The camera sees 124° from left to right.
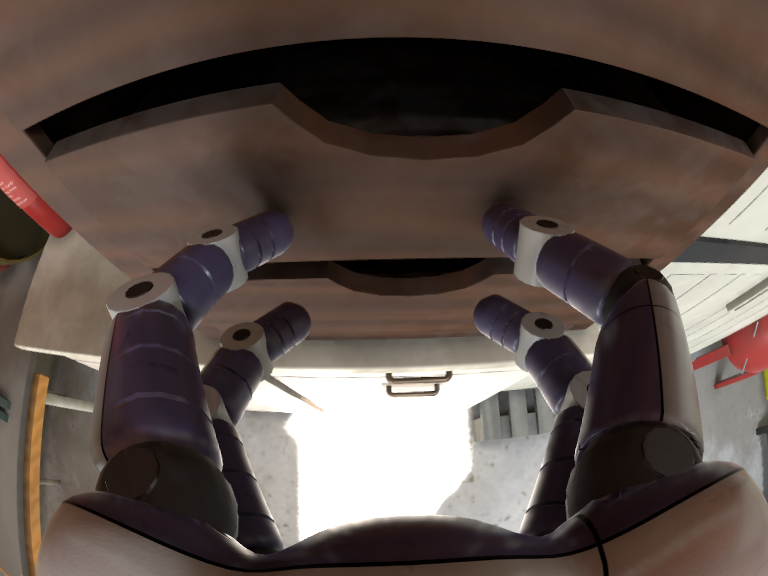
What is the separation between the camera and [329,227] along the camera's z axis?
0.21 meters

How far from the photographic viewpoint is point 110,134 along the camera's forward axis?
130 mm

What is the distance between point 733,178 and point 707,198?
2.6 centimetres

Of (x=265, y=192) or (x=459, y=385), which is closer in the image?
(x=265, y=192)

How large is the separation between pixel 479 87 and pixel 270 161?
27.7 cm

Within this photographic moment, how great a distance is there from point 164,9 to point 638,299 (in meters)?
0.18

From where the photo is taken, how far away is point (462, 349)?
0.43 meters

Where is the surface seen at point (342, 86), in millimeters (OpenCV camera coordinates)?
(-43, -211, 329)

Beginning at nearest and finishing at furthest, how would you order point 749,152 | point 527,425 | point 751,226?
point 749,152, point 751,226, point 527,425

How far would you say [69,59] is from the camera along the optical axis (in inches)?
3.29

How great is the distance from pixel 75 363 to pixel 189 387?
1.96m

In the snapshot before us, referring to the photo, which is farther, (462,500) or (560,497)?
(462,500)

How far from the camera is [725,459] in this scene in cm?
101.5

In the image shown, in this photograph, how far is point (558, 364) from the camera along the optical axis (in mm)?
153

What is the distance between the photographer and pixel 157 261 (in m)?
0.24

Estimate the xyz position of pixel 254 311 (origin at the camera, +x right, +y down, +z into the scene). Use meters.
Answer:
(-0.126, 0.023, 0.331)

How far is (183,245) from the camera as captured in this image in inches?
8.66

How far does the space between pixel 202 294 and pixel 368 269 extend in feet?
0.96

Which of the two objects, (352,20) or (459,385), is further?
(459,385)

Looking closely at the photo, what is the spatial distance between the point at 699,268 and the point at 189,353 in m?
0.52

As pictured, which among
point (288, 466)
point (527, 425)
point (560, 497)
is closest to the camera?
point (560, 497)

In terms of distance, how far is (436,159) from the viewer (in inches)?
6.35

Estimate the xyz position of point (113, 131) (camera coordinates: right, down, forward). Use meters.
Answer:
(-0.136, -0.079, 0.131)
